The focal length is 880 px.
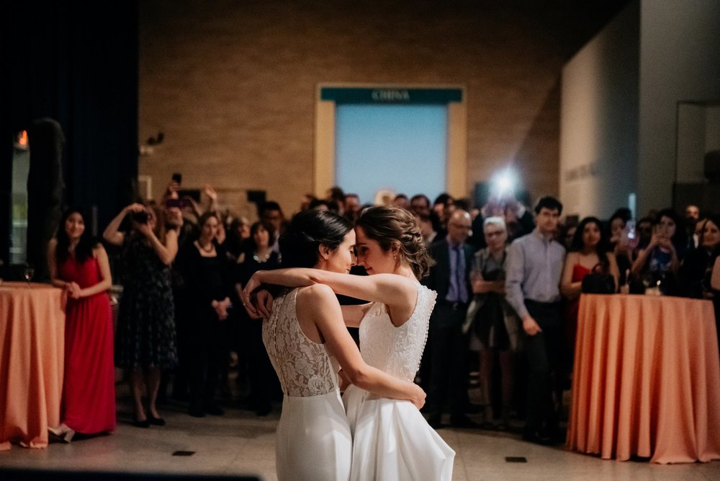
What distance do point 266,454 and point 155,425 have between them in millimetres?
1294

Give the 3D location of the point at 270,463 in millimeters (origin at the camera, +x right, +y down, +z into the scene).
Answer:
(-520, 1291, 5078)

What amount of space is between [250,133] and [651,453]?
9.62 metres

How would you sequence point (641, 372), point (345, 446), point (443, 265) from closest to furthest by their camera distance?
1. point (345, 446)
2. point (641, 372)
3. point (443, 265)

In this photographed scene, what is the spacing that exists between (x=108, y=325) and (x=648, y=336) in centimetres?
348

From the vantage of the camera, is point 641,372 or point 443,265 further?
point 443,265

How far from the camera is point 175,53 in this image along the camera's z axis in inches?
542

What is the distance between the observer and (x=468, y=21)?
1350 centimetres

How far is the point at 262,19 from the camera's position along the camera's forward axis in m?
13.7

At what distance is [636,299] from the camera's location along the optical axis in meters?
5.19

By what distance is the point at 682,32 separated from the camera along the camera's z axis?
896 centimetres

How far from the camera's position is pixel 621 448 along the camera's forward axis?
205 inches

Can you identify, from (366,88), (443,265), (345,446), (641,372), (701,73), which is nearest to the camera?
(345,446)

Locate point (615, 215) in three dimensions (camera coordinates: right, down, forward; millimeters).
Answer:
(2233, -214, 7656)

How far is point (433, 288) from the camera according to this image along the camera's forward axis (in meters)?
6.36

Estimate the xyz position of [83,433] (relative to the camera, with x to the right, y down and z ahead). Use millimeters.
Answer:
(-1801, 1254, 5707)

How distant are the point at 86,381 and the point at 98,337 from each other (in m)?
0.30

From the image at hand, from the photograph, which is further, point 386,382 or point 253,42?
point 253,42

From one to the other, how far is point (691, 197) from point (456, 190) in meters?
4.83

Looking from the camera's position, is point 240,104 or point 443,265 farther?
point 240,104

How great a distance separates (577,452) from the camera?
18.0ft

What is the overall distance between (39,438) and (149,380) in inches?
41.8

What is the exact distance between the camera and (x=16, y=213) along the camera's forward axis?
827 centimetres
